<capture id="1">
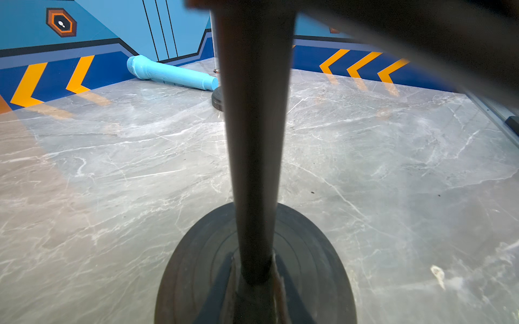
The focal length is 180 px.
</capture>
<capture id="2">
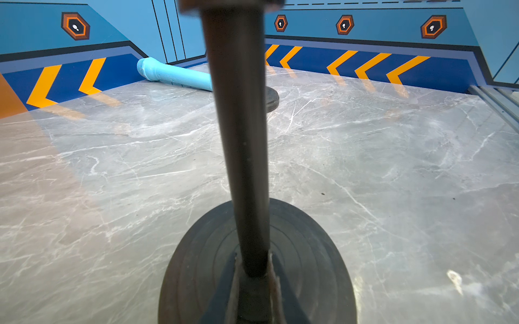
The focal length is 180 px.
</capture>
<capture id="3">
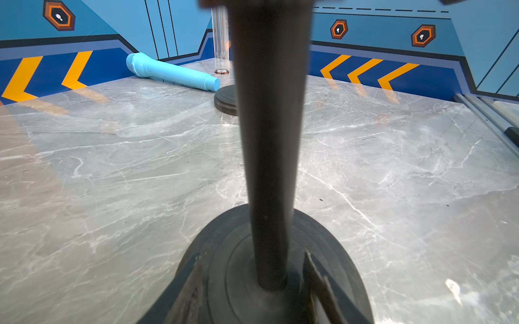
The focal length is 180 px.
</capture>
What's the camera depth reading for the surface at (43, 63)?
34.0 centimeters
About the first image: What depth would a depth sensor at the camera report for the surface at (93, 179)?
18.6 centimeters
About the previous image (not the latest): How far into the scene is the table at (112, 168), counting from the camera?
20.3 centimeters
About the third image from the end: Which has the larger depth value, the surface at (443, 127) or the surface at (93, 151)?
The surface at (443, 127)
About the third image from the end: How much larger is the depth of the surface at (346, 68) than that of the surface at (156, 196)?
38.6 centimeters
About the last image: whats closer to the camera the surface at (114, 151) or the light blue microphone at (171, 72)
The surface at (114, 151)
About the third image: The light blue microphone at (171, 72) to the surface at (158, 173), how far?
28.6 centimeters
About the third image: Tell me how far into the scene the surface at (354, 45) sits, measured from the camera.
51.7 centimeters
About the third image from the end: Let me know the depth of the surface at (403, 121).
29.6 centimeters
